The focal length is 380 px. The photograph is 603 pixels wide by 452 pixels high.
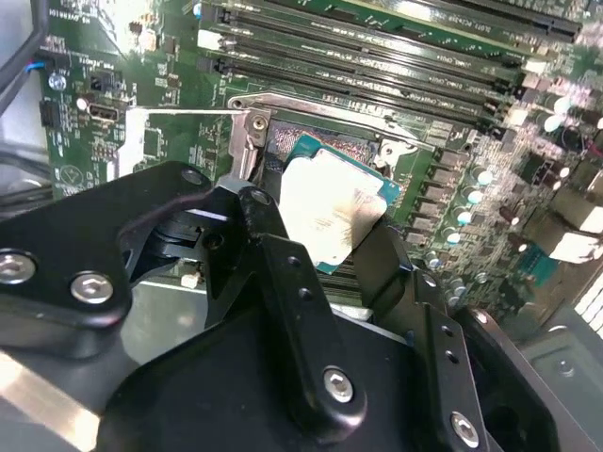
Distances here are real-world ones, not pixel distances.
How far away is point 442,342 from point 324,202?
69 millimetres

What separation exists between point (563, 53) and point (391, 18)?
0.321 ft

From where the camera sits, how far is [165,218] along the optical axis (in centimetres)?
9.0

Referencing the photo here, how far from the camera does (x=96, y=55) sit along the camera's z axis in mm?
176

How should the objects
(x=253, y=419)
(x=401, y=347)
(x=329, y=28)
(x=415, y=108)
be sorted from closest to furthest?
1. (x=253, y=419)
2. (x=401, y=347)
3. (x=329, y=28)
4. (x=415, y=108)

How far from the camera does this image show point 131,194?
0.278ft

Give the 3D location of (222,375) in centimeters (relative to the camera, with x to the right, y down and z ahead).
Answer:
(-1.3, 2.5, 6.1)

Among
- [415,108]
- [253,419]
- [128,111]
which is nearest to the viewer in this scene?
[253,419]

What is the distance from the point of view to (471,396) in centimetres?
7.5

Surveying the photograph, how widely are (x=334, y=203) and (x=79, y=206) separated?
3.51 inches

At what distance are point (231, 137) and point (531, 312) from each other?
21.1 cm

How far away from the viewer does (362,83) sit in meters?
0.184

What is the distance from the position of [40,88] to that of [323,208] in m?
0.169

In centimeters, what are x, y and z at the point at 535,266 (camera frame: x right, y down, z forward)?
(15.2, 2.7, 23.8)

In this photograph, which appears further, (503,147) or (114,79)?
(503,147)

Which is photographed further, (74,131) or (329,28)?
(74,131)

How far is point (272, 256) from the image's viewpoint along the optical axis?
84 millimetres

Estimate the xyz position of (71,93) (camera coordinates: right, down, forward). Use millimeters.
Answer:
(-114, -65, 185)

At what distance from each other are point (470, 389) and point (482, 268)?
0.191m

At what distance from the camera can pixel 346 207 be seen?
5.64 inches

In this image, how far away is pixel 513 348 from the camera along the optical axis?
10.2 cm

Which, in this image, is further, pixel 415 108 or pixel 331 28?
pixel 415 108

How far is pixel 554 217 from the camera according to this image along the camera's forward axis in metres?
0.214
